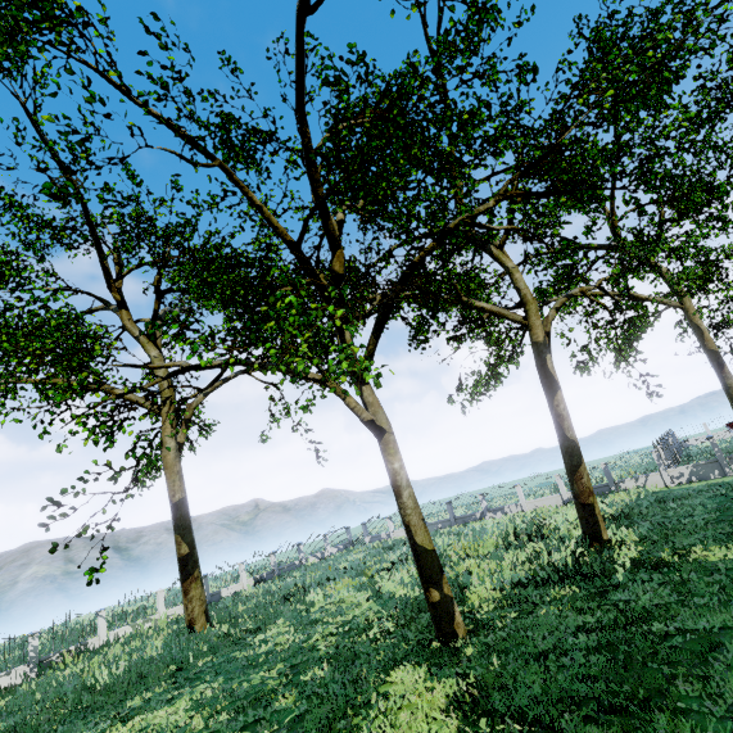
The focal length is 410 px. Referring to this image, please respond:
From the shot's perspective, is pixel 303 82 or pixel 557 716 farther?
pixel 303 82

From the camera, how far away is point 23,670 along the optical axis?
22.2 metres

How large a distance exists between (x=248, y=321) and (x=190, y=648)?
15945 mm

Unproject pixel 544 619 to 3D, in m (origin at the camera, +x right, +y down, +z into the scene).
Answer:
(4.59, 6.47, 10.58)

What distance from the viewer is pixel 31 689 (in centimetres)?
1901

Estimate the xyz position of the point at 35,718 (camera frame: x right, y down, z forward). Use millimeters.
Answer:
(-11745, 12468, 15384)

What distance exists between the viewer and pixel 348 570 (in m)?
27.0

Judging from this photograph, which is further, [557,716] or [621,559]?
[621,559]

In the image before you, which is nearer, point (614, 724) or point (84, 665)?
point (614, 724)

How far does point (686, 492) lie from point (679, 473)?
480 centimetres

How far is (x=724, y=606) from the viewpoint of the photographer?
341 inches

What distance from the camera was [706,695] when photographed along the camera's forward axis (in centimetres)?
613

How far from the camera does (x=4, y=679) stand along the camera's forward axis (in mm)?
21633

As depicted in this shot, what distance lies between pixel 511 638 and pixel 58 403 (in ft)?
44.8

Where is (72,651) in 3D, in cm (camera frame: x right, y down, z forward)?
(-1625, 1574, 2381)

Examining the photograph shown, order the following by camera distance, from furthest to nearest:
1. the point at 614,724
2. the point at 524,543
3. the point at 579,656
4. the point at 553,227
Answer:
the point at 524,543
the point at 553,227
the point at 579,656
the point at 614,724

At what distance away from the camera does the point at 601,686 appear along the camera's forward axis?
23.6 ft

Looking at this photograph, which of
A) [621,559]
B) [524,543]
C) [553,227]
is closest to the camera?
[621,559]

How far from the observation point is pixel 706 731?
5539mm

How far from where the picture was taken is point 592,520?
16.0m

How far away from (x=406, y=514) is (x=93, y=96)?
12.0 metres

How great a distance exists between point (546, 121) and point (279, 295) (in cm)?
1745

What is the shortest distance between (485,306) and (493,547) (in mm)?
11694
